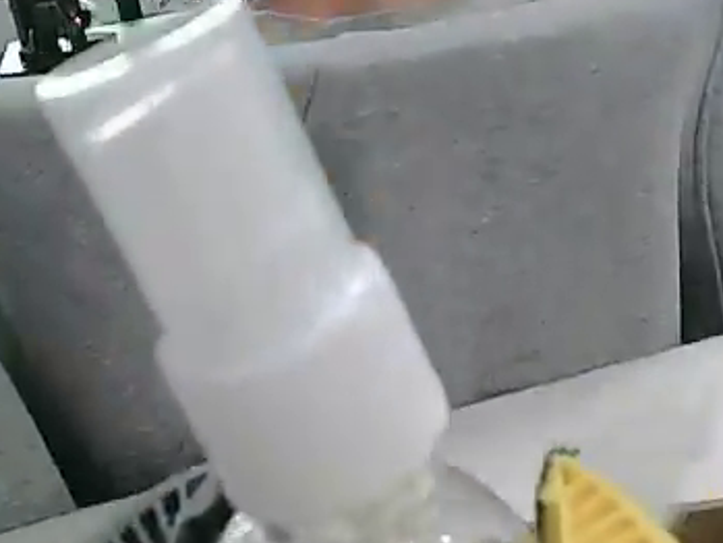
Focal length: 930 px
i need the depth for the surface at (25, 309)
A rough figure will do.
17 in
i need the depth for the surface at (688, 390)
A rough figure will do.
18 in
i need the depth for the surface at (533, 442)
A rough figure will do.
18 in
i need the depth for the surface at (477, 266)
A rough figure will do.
18 in
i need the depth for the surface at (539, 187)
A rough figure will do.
18 in
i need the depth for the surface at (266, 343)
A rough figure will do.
3 in
